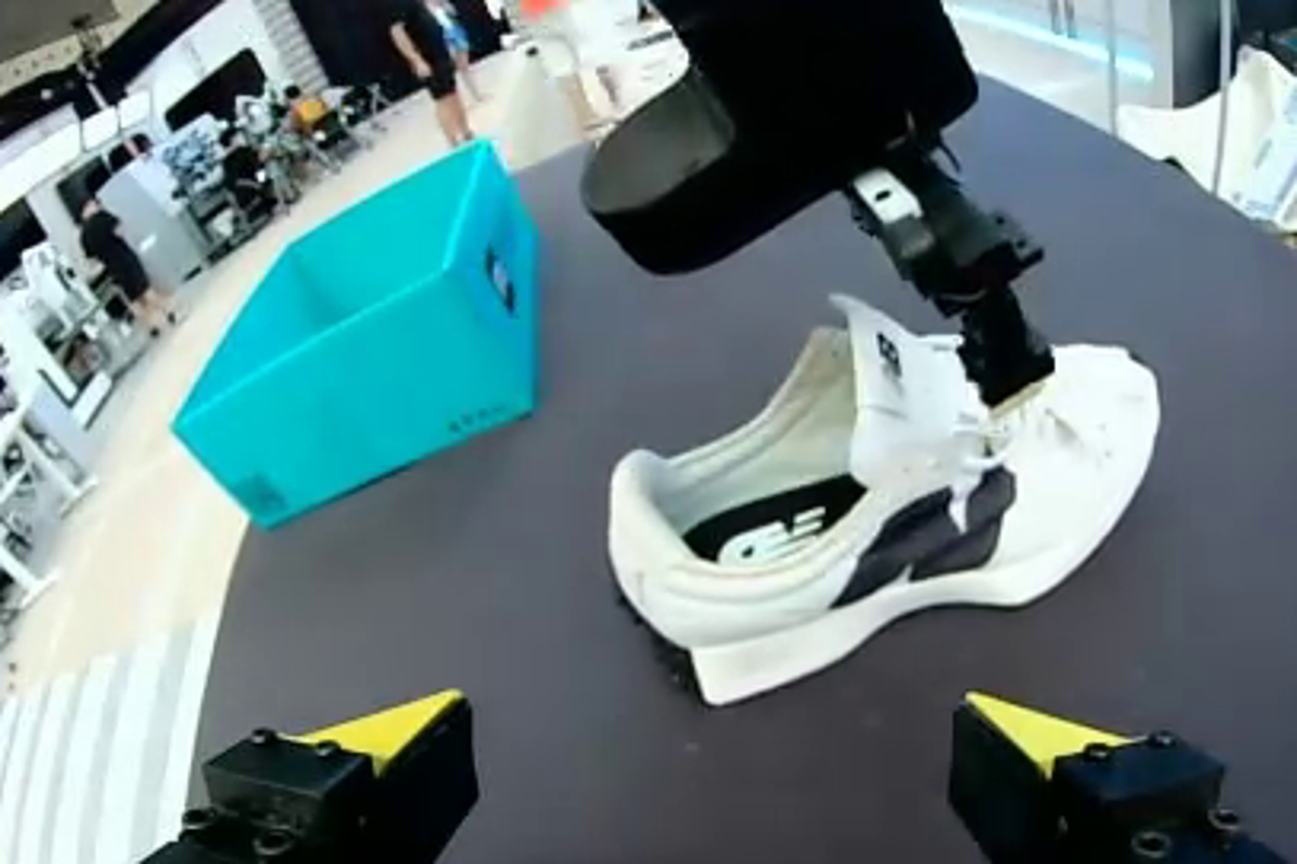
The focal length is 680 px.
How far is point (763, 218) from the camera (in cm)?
17.2
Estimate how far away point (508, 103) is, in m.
4.885
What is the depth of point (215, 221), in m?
5.190
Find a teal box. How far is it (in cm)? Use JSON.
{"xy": [380, 345], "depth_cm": 43.9}
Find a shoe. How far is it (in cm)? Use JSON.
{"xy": [874, 498], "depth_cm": 25.2}
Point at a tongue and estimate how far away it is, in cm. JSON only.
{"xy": [919, 400], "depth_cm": 25.4}
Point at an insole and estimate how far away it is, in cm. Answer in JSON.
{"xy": [763, 530], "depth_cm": 32.1}
